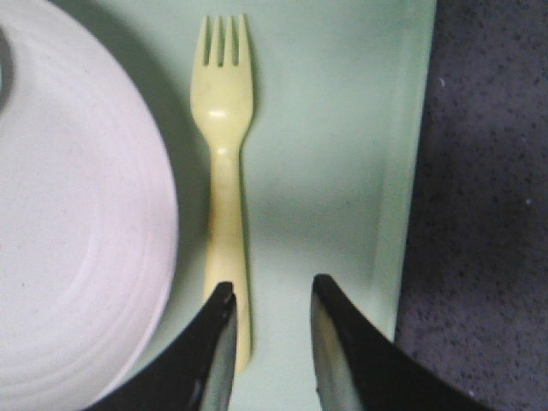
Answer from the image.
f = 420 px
What's the distance from my viewpoint to the point at (445, 111) in metres? Use a full sentence.
The range from the camera to the point at (445, 111) is 0.178 m.
Need depth of the point at (417, 310) from the camera. (in metres) Use a full sentence.
Looking through the camera, the point at (417, 310) is about 0.184 m away.
I'd like the distance from the camera to the point at (154, 133). (in metres) Use a full sentence.
The camera's distance to the point at (154, 133) comes out to 0.158 m.
What's the depth of the point at (180, 190) in this frame in metres? Use a full sentence.
The camera sees the point at (180, 190) at a depth of 0.185 m.
Camera distance of the point at (250, 299) in metres? Use a full sentence.
In camera coordinates, the point at (250, 299) has a depth of 0.186 m.
Distance of the point at (111, 221) from the lens in metres? Use a full sentence.
As far as I can tell, the point at (111, 221) is 0.184 m from the camera.
